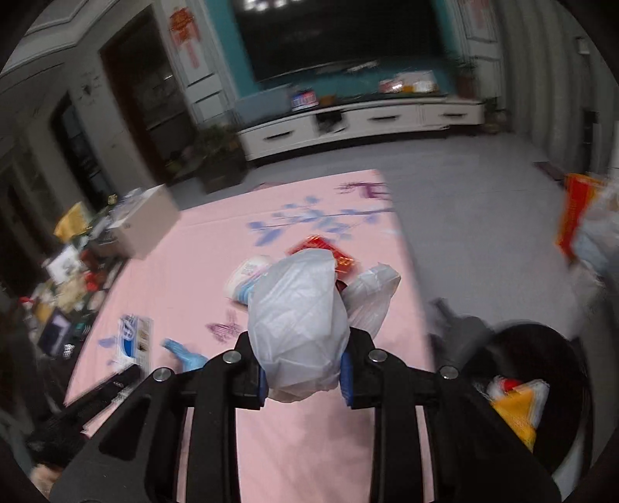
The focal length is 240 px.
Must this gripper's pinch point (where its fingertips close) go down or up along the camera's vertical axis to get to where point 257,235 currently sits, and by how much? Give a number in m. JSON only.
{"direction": "up", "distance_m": 0.067}

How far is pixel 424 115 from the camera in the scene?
146.2cm

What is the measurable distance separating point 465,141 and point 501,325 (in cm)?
162.6

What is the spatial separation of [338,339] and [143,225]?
0.62 meters

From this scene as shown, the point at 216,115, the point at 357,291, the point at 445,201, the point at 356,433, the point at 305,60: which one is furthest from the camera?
the point at 216,115

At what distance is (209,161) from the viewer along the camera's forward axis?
180.3 cm

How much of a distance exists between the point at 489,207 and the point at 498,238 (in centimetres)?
23.5

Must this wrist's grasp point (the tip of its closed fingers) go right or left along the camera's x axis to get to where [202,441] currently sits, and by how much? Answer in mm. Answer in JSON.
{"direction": "left", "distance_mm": 28}

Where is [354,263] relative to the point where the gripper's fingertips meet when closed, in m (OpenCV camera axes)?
(0.064, -0.020, 0.192)

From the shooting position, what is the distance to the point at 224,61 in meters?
1.48

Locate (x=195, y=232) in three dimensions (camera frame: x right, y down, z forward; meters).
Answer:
(-0.271, -0.046, 0.536)

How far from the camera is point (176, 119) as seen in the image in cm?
255.7

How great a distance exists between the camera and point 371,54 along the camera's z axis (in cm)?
137.0

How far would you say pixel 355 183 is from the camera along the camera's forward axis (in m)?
0.51

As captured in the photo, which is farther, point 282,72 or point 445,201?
point 282,72

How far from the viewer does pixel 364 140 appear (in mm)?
1739

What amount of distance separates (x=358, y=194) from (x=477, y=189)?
101.4cm

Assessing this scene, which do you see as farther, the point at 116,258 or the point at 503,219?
the point at 503,219

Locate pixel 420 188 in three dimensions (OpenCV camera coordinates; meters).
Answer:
(0.607, -0.336, 1.142)

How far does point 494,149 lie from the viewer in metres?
1.30

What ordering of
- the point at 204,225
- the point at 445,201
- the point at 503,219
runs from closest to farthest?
the point at 204,225
the point at 503,219
the point at 445,201

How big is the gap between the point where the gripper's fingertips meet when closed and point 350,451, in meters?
0.17

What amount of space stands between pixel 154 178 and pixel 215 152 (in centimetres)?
118.5

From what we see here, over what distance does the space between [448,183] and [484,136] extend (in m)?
1.08

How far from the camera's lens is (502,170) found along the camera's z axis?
108.9 centimetres

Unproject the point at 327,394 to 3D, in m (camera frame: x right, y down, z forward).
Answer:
(0.022, 0.150, 0.217)
